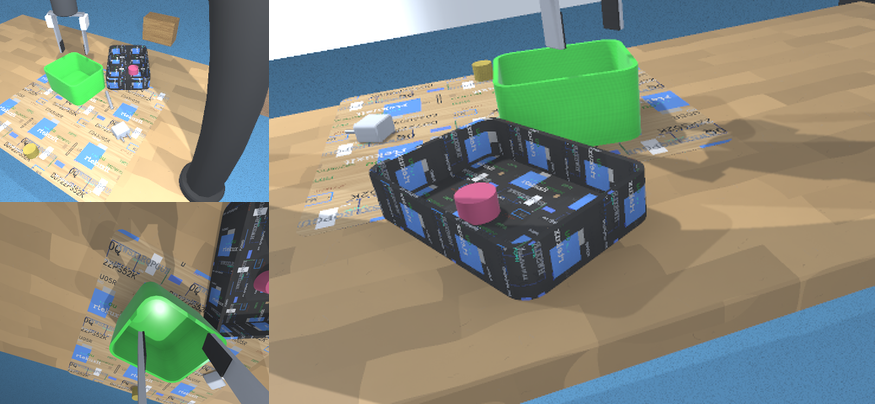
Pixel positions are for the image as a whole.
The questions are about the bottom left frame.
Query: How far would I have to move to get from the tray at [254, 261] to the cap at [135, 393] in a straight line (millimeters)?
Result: 394 millimeters
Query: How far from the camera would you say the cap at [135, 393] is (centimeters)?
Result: 31.2 centimeters
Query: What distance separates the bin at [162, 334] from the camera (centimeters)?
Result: 24.5 centimeters
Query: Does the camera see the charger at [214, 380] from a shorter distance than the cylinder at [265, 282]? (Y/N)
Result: N
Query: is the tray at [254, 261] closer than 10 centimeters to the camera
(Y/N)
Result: N
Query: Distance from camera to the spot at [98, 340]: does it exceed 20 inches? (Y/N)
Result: N
